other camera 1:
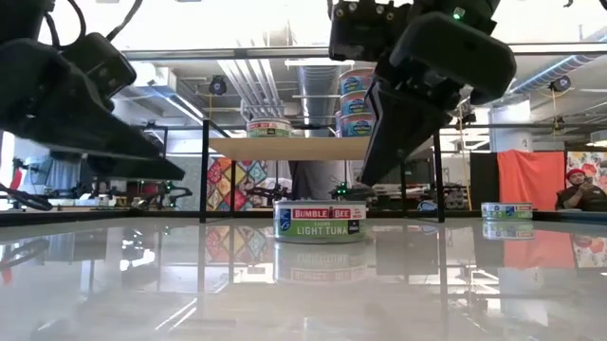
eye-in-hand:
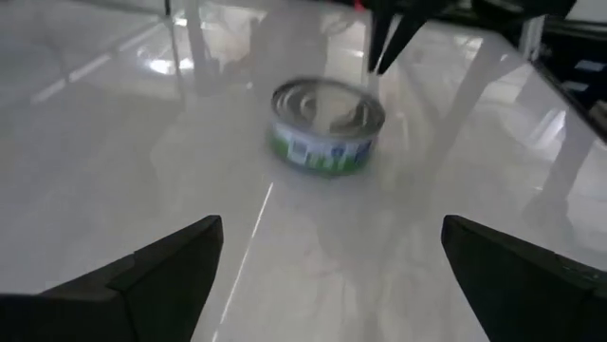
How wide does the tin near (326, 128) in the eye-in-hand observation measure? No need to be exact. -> 8 cm
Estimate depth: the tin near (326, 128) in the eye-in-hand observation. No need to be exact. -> 21 cm
